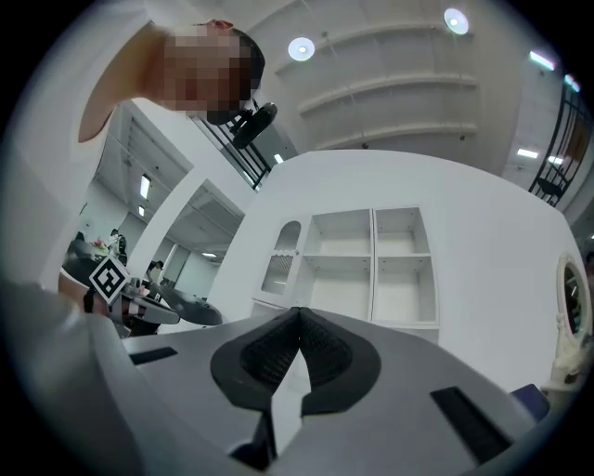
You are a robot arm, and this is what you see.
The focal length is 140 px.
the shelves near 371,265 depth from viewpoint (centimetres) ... 62.4
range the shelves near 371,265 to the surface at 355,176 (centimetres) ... 114.9
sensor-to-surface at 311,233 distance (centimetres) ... 95.4
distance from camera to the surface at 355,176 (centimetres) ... 139.1
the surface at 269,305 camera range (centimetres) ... 75.3
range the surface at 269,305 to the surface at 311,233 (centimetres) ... 52.8
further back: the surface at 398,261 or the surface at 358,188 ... surface at 358,188
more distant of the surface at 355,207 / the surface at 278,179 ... surface at 278,179
